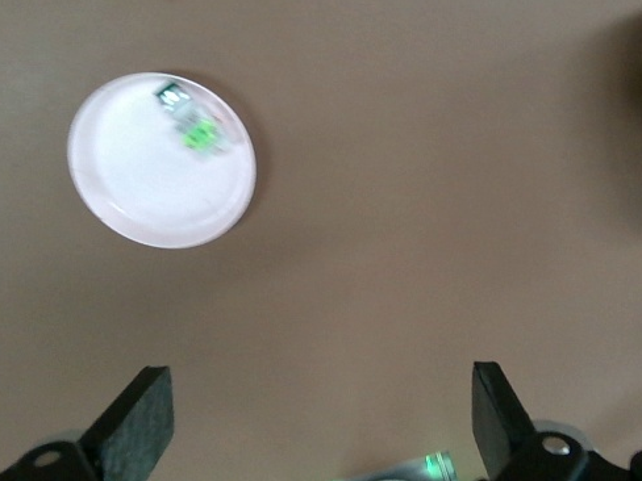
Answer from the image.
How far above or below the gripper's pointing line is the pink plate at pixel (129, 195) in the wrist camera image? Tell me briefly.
A correction of 0.015 meters up.
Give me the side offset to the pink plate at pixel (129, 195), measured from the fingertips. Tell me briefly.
Roughly 0.234 meters left for the pink plate at pixel (129, 195).
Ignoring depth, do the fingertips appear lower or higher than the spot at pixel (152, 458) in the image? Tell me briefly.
In the image, the fingertips appear higher than the spot at pixel (152, 458).
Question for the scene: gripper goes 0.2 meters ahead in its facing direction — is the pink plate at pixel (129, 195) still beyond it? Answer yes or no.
yes
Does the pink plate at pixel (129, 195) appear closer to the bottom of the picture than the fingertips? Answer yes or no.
No.
